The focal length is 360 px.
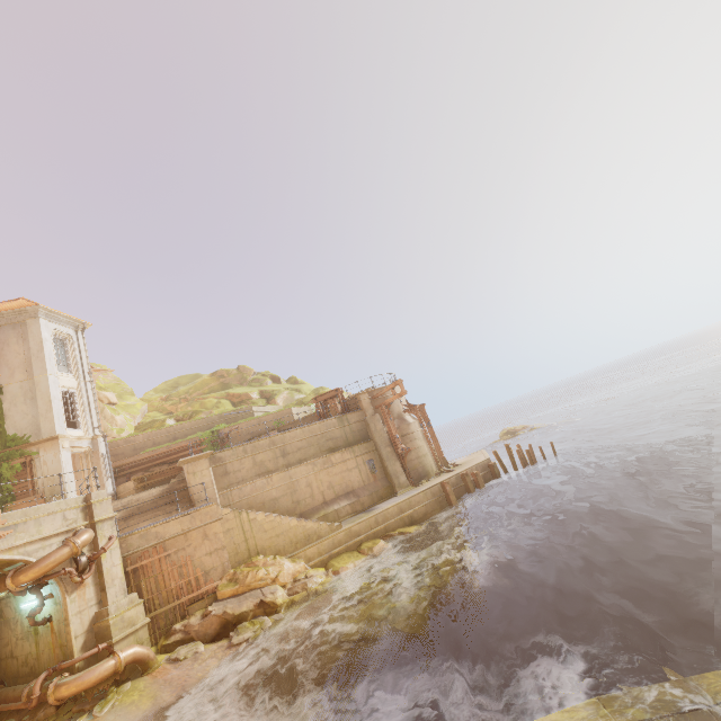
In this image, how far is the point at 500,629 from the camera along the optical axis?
9.53 metres

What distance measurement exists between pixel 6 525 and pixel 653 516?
21.8 metres

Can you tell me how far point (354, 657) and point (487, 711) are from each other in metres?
4.43

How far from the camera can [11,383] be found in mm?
21172

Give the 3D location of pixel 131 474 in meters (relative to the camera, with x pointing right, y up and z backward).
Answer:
(-15.90, -7.93, -25.00)

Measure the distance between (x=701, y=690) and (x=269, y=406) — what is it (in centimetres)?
3068

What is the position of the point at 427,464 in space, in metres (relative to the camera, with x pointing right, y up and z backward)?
(4.64, -7.22, -24.97)

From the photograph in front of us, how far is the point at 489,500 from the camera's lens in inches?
882

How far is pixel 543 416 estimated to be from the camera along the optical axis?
7162 cm

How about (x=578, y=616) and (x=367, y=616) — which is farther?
(x=367, y=616)

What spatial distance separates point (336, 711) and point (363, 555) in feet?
29.8

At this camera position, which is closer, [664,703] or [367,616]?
[664,703]

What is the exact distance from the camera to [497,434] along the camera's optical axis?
69688 mm

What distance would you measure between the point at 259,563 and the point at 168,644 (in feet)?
13.0

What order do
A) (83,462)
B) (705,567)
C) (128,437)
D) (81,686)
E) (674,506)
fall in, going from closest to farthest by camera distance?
(705,567)
(81,686)
(674,506)
(83,462)
(128,437)

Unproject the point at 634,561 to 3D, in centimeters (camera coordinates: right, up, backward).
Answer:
(808, -592, -1062)

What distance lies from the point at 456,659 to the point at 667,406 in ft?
117

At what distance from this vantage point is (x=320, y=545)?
1731 cm

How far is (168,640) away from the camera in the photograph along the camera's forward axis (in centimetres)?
1328

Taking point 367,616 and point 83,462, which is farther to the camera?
point 83,462

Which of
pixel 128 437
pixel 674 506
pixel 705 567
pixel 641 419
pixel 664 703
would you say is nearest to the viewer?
pixel 664 703

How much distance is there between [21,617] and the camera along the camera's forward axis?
13.0 m

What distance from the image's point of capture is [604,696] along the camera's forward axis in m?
5.48
